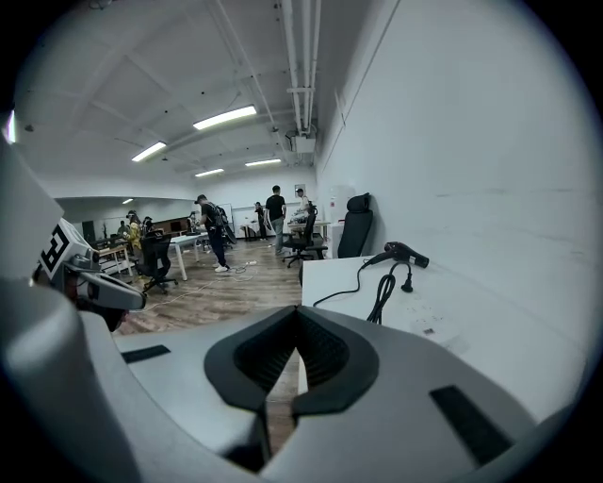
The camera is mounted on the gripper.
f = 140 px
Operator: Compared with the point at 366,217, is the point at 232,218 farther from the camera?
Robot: yes
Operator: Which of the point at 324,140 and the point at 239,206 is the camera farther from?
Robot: point at 239,206
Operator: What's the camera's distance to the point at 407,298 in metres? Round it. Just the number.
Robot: 0.3
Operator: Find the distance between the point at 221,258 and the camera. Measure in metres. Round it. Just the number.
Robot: 2.6
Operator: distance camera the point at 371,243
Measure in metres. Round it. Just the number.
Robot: 1.2
